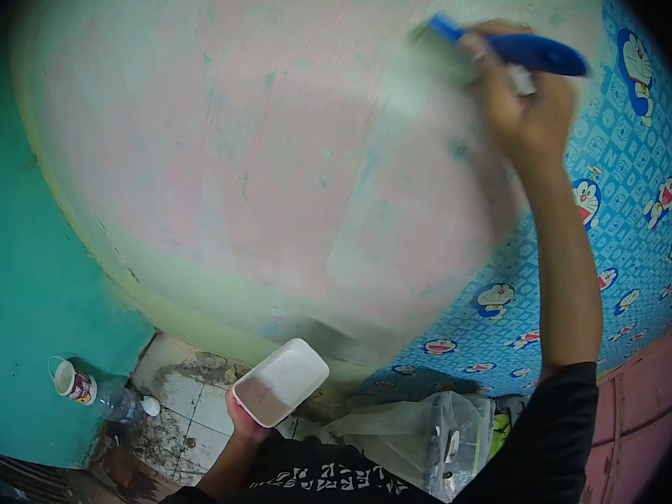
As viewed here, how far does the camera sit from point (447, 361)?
0.701m

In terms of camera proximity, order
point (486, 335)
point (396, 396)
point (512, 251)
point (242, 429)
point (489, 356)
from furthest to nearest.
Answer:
1. point (396, 396)
2. point (489, 356)
3. point (486, 335)
4. point (242, 429)
5. point (512, 251)

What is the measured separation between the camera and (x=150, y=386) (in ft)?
3.775

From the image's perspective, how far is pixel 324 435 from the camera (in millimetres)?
1189

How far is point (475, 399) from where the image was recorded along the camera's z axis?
2.060 ft

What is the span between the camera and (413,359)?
2.432 ft

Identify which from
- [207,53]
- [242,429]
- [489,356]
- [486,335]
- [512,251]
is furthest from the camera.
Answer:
[489,356]

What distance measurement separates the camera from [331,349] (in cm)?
80.8

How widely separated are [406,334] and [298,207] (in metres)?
0.436

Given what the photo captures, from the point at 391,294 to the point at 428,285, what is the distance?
8.2 cm

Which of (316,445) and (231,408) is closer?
(231,408)

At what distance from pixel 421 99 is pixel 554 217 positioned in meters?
0.176

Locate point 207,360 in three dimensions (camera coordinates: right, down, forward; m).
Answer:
(-0.790, 0.670, 1.358)

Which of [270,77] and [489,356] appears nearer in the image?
[270,77]

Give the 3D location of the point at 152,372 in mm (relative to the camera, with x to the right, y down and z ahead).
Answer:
(-1168, 766, 1212)

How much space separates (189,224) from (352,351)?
612 mm

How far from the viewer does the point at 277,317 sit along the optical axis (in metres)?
0.702

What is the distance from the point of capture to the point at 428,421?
21.41 inches

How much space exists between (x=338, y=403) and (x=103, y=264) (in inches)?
56.76

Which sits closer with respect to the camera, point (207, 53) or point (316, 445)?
point (207, 53)

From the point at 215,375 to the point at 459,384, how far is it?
1.342 m

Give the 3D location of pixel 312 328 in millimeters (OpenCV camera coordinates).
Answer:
(-67, 220, 716)

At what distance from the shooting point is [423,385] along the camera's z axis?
36.93 inches
